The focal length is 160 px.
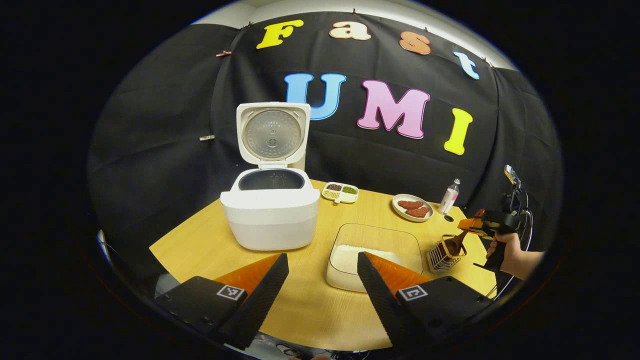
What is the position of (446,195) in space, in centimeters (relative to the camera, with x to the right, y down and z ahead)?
(59.3, 6.6, 58.2)

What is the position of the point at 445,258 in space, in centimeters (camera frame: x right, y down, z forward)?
(34.0, 23.1, 28.6)

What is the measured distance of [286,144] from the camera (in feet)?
1.727

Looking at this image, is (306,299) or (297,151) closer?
(306,299)

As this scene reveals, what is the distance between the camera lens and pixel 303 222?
341mm

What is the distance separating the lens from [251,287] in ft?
0.264

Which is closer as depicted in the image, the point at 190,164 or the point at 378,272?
the point at 378,272

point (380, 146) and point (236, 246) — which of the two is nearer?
point (236, 246)

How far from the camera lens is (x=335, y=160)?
840 mm

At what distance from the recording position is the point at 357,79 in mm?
630

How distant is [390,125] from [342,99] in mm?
285

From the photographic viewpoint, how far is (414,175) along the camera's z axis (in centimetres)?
76.7

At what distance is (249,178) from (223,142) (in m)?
0.639

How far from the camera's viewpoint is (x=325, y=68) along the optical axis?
632mm

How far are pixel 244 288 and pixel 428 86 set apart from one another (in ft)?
3.299

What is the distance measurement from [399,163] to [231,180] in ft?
3.601

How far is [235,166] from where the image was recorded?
3.234 ft
